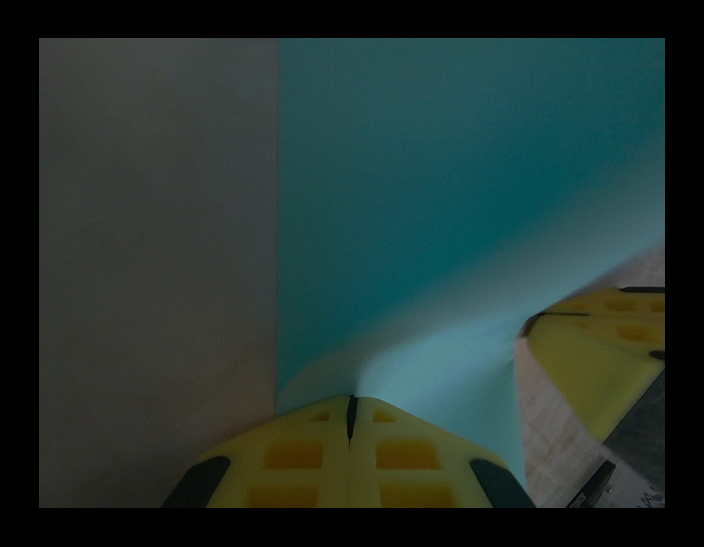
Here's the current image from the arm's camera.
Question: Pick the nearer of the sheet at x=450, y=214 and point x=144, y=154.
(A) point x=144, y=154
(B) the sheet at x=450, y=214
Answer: (A)

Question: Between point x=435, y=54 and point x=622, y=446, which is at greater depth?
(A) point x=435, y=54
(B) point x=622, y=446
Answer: (B)

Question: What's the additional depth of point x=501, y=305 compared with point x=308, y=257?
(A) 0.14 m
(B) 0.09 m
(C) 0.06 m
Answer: (C)

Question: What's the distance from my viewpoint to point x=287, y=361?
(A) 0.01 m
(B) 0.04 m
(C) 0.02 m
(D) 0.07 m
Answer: (D)

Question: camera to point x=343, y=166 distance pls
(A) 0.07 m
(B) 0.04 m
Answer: (A)

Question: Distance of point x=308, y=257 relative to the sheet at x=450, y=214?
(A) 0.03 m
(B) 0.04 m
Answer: (B)

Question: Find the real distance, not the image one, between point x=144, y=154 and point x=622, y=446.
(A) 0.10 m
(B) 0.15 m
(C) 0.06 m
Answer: (B)

